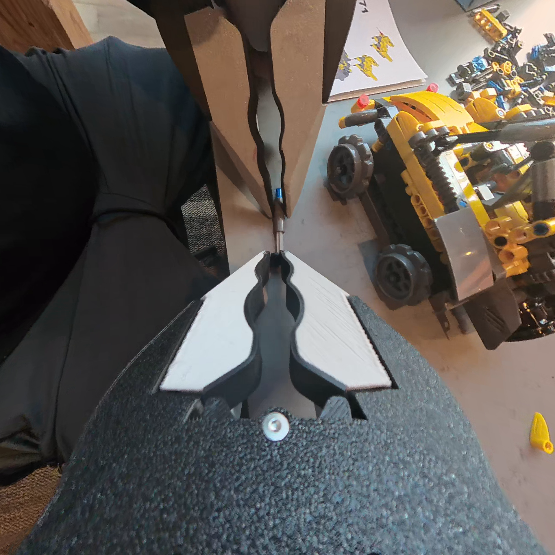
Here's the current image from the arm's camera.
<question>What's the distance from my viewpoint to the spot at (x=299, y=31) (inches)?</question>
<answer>4 inches.</answer>
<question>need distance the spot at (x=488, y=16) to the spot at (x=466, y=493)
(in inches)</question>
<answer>17 inches.</answer>
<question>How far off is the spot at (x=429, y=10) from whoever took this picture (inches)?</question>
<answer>10 inches.</answer>
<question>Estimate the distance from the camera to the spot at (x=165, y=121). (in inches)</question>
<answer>12 inches.</answer>
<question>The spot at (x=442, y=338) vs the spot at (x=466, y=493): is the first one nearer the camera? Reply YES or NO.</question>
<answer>NO.</answer>
